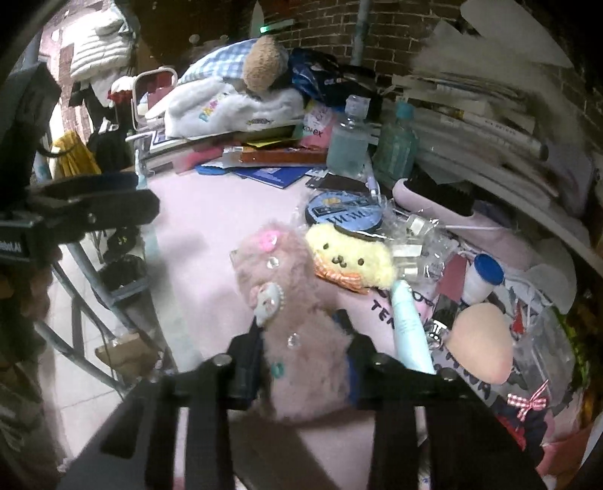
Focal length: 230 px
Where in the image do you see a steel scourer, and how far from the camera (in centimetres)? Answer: I can't spot any steel scourer.
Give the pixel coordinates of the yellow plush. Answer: (350,256)
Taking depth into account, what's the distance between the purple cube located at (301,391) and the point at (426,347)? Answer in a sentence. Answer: I can't tell, because I don't see any purple cube.
